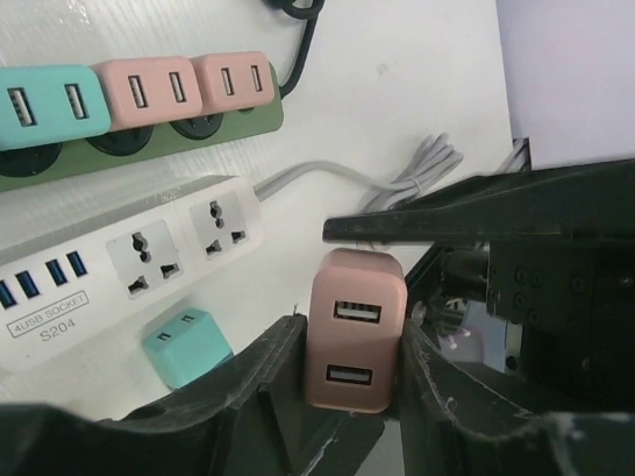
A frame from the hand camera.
Q1. Is the gap between the fingertips and the white power strip at pixel x=64, y=285 smaller than 0.2 meters?
A1. yes

Q2. Is the gap between the fingertips and the teal plug at pixel x=188, y=347 smaller than 0.3 meters?
A2. yes

Q3. Is the gap between the fingertips and the long green power strip at pixel x=79, y=157 smaller than 0.07 meters?
A3. no

